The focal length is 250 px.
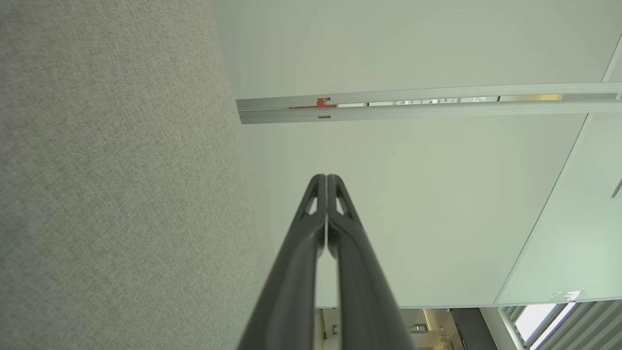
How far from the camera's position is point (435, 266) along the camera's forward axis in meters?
1.00

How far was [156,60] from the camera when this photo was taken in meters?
0.20

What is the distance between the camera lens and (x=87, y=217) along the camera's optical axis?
146 mm

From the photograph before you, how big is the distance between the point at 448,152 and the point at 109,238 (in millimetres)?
787

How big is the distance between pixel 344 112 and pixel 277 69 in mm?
209

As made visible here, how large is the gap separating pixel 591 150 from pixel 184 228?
1.06 meters

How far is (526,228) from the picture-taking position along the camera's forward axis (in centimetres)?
86.9

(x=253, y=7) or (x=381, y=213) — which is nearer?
(x=253, y=7)

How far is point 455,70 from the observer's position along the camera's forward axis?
0.60 metres

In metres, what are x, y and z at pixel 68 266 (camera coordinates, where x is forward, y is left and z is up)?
(0.135, 0.131, -0.049)

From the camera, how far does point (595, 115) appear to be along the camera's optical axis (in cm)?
63.3

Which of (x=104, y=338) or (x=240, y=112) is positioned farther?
(x=240, y=112)

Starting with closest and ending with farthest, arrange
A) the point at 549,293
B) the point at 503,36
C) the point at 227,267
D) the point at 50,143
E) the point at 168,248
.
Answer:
the point at 50,143 < the point at 168,248 < the point at 227,267 < the point at 503,36 < the point at 549,293

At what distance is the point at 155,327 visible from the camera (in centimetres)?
19.5

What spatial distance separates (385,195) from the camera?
824 millimetres

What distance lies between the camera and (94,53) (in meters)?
0.15

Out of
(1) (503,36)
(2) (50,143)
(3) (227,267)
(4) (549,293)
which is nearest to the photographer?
(2) (50,143)

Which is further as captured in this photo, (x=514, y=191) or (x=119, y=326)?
(x=514, y=191)

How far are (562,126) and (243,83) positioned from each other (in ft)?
2.90

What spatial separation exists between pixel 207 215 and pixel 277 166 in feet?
1.71

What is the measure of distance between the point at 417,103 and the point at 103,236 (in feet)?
2.27

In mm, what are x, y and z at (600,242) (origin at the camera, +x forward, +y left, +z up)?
(881, -1101, -259)

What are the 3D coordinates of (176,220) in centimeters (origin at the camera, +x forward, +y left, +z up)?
(22.5, 11.7, -3.9)
